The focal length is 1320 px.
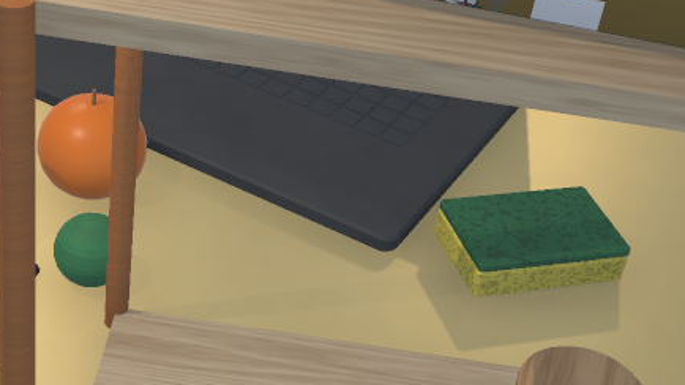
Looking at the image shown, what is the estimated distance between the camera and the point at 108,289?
72.0 centimetres

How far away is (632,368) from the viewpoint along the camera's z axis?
30.32 inches

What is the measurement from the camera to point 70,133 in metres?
0.787

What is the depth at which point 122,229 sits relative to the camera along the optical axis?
2.273 ft

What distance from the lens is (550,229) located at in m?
0.824

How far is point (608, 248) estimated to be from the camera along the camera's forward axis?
0.816m
